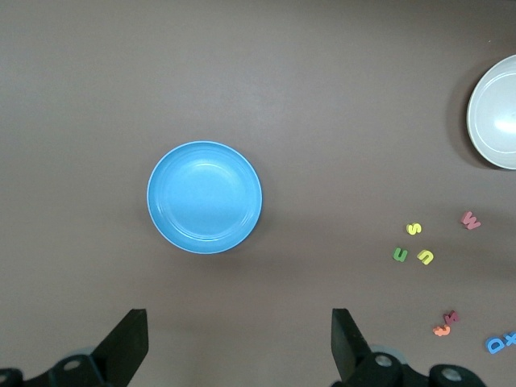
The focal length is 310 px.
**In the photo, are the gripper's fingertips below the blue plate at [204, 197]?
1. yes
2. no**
1

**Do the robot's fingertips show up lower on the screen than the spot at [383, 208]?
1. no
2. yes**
2

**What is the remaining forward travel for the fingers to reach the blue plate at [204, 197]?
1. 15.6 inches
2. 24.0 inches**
1

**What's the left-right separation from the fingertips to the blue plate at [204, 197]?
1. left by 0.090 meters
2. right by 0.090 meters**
1

